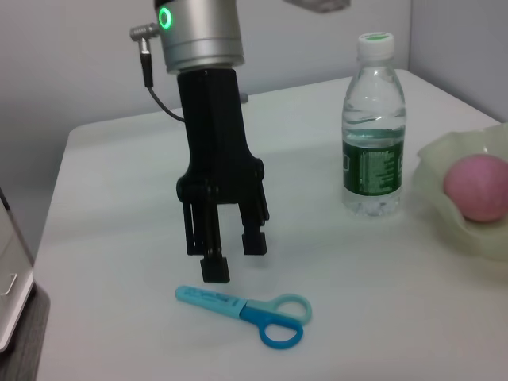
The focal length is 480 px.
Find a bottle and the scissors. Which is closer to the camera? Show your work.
Bottle: at (372, 126), depth ≈ 45.5 cm
Scissors: at (247, 306), depth ≈ 40.7 cm
Depths: 40.7 < 45.5
Closer to the camera: scissors
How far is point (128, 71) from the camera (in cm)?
80.2
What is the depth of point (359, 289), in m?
0.420
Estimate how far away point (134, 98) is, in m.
0.827
